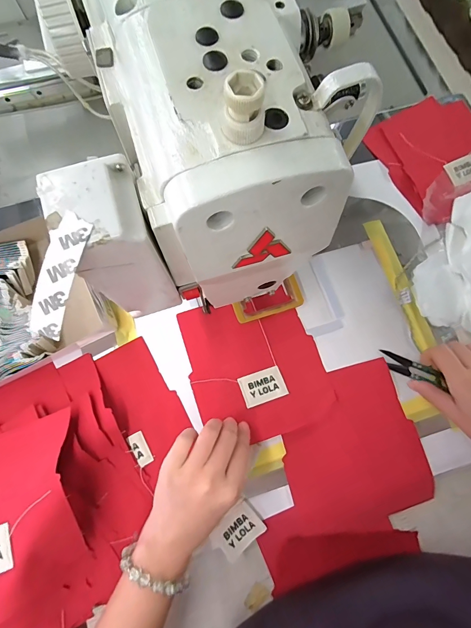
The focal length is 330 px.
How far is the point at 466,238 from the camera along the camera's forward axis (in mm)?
410

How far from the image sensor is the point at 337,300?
0.407 m

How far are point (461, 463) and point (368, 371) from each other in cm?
13.8

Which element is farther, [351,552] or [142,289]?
[351,552]

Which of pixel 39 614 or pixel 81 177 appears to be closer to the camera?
pixel 81 177

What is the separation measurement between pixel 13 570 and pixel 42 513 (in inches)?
1.91

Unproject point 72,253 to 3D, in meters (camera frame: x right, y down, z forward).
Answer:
(-0.075, -0.028, 0.152)

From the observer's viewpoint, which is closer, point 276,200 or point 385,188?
point 276,200

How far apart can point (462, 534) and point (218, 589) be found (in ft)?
0.884

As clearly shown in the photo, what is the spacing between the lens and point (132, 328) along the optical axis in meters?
0.394

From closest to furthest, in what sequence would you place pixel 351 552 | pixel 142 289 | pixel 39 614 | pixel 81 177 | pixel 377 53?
pixel 81 177
pixel 142 289
pixel 39 614
pixel 351 552
pixel 377 53

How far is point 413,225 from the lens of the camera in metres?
0.432

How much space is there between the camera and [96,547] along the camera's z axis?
326 mm

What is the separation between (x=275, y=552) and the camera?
0.344 meters

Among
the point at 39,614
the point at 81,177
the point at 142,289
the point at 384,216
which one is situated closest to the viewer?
the point at 81,177

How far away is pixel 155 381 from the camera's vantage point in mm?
377

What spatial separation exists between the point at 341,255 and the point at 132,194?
0.316 metres

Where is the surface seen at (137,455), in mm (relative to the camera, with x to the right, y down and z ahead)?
(-105, 151, 353)

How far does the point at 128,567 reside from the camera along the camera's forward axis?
278 mm

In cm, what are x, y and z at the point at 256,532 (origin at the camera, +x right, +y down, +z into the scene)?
(2.1, 22.2, 33.6)

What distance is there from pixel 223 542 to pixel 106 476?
0.448 feet

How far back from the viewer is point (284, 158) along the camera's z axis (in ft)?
0.502

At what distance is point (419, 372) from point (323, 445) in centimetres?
13.9
